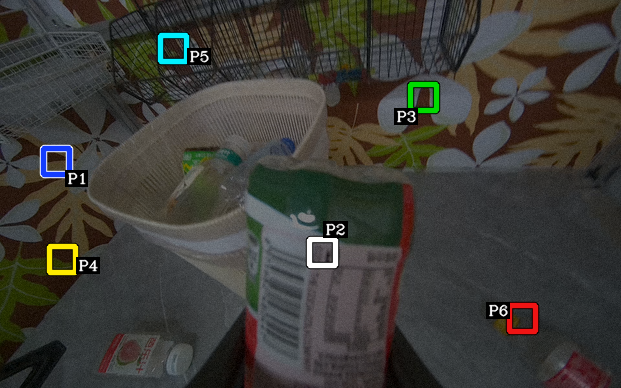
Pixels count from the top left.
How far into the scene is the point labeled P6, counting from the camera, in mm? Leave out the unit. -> 327
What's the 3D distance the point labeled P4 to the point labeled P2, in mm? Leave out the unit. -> 811
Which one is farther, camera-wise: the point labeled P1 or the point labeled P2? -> point labeled P1
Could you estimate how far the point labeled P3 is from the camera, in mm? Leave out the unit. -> 459
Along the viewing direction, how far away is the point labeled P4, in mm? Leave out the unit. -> 548
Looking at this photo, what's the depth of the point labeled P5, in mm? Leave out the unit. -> 496
